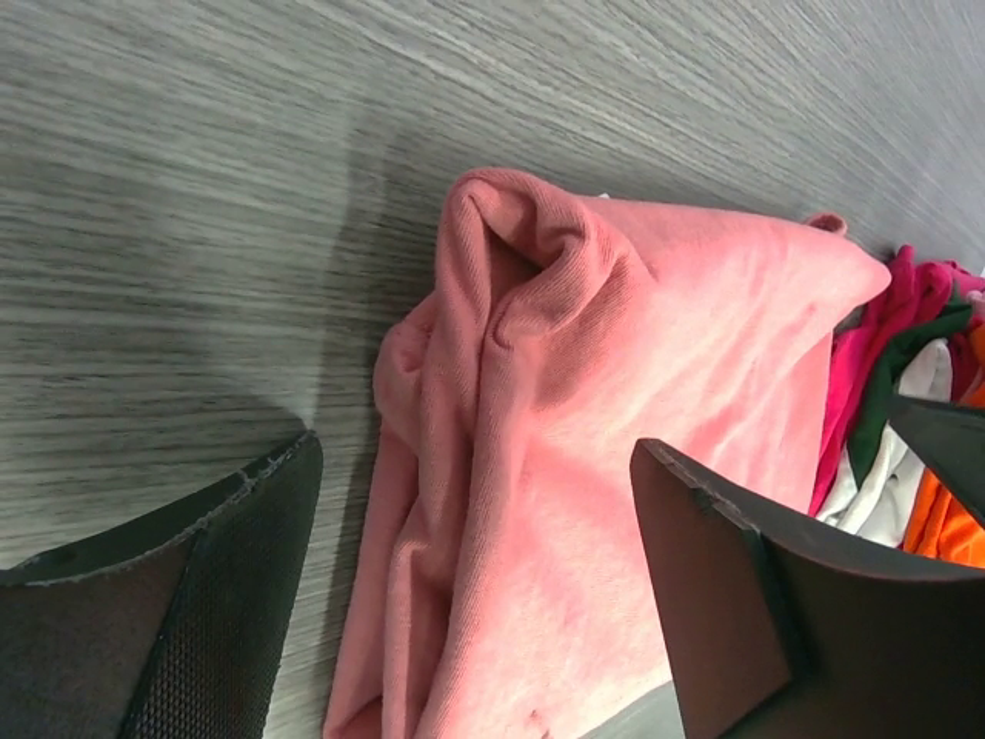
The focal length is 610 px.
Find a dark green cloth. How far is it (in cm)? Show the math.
Position in the image: (951, 322)
Endpoints: (848, 451), (952, 298)
Size in the image = √((952 - 848)² + (451 - 298)²) = 185 px
Real size ≈ 11.6 cm
Depth = focal length × real size / size in the image = 610 × 11.6 / 185 = 38.2 cm
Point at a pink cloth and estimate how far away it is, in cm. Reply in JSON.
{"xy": [582, 327], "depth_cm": 14.7}
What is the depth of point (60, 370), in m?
0.11
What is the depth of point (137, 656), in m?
0.07
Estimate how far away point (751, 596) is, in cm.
8.3
